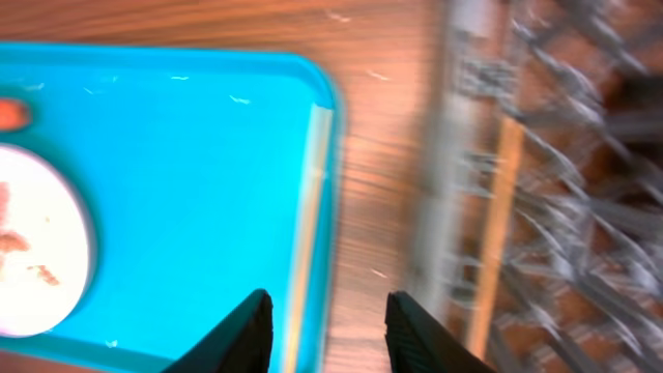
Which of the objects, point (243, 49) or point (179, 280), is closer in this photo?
point (243, 49)

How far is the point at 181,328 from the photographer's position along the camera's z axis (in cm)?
31.7

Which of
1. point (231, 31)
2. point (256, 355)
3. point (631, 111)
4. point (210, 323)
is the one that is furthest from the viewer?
point (210, 323)

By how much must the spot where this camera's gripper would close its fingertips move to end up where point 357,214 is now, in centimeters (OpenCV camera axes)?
(2.4, -1.0, 18.1)

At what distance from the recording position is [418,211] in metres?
0.267

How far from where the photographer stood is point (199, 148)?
0.963 feet

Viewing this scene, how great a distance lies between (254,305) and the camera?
0.266ft

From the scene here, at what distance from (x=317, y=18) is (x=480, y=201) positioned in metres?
0.190

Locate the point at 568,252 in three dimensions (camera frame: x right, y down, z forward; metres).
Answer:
(0.173, 0.049, 0.240)

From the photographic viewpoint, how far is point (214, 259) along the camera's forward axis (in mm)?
303

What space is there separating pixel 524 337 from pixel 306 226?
0.191 metres

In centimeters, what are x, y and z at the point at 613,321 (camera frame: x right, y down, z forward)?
(20.8, 10.0, 24.3)

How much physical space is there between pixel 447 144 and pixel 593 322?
17.0cm

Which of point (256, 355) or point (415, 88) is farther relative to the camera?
point (415, 88)

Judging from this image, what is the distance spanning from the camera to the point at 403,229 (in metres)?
0.271

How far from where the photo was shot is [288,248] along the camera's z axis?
0.945 feet

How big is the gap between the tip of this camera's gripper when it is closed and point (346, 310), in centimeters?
20.6

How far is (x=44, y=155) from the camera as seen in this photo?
32.5 centimetres

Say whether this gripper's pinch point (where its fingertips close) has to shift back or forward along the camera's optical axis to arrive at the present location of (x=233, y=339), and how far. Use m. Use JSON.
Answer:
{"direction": "back", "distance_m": 0.031}

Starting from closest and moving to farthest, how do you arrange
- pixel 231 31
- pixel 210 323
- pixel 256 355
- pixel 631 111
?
pixel 256 355 → pixel 631 111 → pixel 231 31 → pixel 210 323

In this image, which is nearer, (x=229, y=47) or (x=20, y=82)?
(x=229, y=47)

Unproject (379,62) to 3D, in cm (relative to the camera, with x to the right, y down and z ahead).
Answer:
(4.0, -9.5, 26.0)

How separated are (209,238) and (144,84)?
149 millimetres

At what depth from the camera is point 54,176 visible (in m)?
0.310

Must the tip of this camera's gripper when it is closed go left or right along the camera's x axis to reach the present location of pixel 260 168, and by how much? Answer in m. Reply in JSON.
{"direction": "left", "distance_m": 0.057}

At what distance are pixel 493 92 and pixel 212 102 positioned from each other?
0.223 m

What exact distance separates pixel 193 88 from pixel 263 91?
64mm
